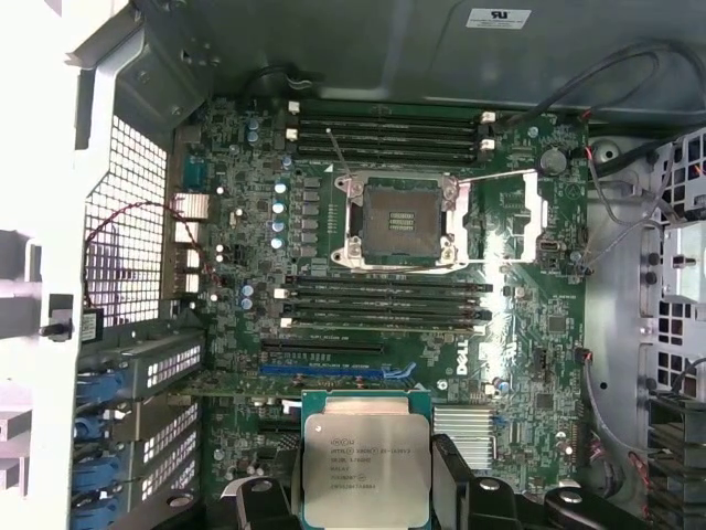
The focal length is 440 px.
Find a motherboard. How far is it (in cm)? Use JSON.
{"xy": [393, 245], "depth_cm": 32.8}
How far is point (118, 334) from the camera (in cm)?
23.6
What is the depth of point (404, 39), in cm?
25.2
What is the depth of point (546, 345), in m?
0.330
